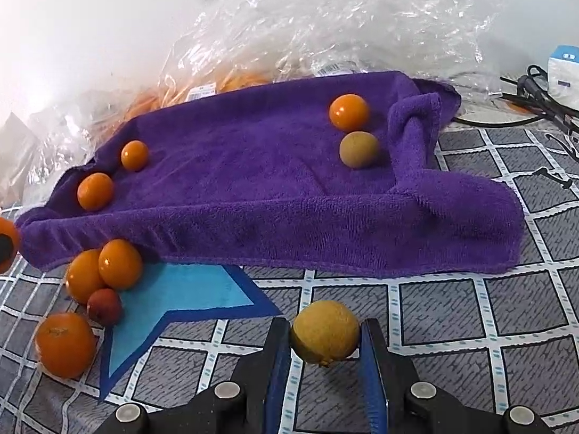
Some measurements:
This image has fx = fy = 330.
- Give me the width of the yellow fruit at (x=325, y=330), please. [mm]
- Close to 24 millimetres.
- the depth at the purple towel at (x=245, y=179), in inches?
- Close to 9.3 inches.
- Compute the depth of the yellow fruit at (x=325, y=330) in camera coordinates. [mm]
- About 108 millimetres.
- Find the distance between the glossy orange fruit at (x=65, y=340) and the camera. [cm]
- Maybe 13.0 centimetres.
